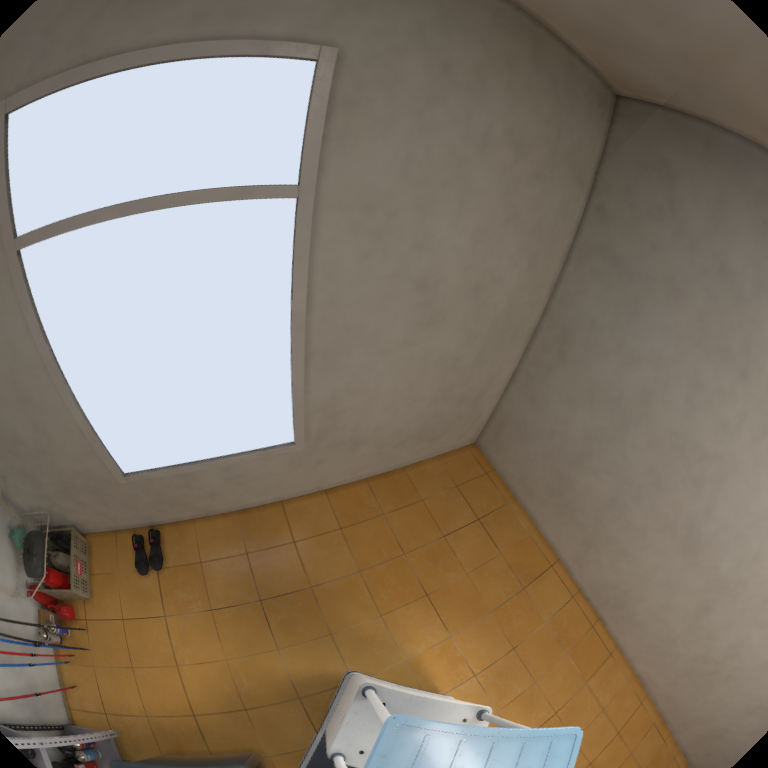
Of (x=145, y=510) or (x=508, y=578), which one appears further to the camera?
(x=508, y=578)

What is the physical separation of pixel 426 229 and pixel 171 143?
89.5 cm

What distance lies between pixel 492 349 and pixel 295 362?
1.13 metres

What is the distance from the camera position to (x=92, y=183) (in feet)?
1.46

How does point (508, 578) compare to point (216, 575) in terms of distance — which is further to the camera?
point (508, 578)

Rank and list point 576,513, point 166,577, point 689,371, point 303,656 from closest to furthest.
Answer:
point 689,371
point 303,656
point 166,577
point 576,513

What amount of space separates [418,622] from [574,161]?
8.346 feet

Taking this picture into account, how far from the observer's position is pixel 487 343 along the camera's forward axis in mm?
1672

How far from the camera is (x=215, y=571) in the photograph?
138.2 cm

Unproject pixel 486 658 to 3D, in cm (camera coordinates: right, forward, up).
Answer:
(58.5, 122.5, -156.7)

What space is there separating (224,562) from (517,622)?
1800 mm

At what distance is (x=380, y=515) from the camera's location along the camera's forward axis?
1895 millimetres

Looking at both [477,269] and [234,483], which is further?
[234,483]

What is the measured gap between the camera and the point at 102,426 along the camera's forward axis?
2.997ft

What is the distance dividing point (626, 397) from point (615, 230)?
0.87 meters

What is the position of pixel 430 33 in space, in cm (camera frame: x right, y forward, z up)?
(14.4, 51.2, 108.5)

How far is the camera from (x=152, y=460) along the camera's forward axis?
1.15 m

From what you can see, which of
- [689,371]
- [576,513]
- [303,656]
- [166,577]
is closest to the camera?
[689,371]

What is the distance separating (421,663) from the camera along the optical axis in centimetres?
119.6

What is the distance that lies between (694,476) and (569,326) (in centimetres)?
109.9

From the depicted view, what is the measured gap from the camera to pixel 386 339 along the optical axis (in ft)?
4.37

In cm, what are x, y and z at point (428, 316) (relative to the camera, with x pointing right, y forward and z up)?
(19.6, 134.6, 29.8)

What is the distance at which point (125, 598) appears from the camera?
1.05 metres
